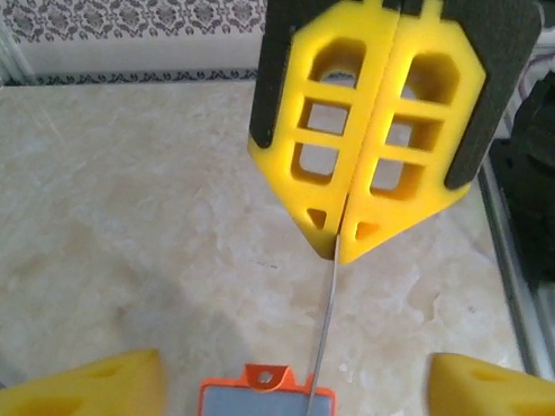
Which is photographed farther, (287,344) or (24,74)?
(24,74)

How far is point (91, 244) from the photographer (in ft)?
1.603

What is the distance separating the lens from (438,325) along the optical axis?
38.3cm

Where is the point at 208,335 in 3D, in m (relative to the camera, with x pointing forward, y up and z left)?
(0.402, -0.116, 0.062)

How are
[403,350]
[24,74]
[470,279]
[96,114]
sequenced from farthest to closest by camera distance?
1. [24,74]
2. [96,114]
3. [470,279]
4. [403,350]

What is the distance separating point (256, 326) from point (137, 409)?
33.0 cm

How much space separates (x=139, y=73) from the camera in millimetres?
768

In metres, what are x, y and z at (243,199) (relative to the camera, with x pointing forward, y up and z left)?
(0.509, 0.010, 0.039)

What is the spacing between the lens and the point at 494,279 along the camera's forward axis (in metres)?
0.406

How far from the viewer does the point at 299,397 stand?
317 mm

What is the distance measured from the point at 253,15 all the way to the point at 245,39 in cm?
4.3

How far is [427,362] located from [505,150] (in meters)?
0.279

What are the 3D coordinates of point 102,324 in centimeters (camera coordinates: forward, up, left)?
(42.1, -11.0, 16.5)

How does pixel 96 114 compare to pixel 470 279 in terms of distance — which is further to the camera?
pixel 96 114

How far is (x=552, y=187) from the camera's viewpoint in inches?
15.64

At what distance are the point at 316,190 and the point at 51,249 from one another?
466 mm

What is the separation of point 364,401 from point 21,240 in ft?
1.339

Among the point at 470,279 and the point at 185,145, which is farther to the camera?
the point at 185,145

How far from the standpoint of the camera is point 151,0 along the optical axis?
67.1cm

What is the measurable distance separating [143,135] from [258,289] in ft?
0.987

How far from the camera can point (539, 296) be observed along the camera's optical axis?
0.388 m

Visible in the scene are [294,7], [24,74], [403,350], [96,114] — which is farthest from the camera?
[24,74]

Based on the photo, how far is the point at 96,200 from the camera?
533mm
